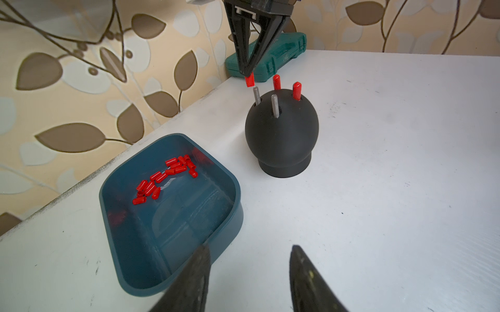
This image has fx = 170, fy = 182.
the bare screw seen at (273, 96) height off gripper centerline, wrist view:
up by 5.0 cm
distance from fingertips to the blue tray seen at (157, 231):
25.7 cm
sideways alignment to the bare screw seen at (273, 96):
right by 3.0 cm
remaining gripper advance to the bare screw seen at (273, 96):
16.8 cm
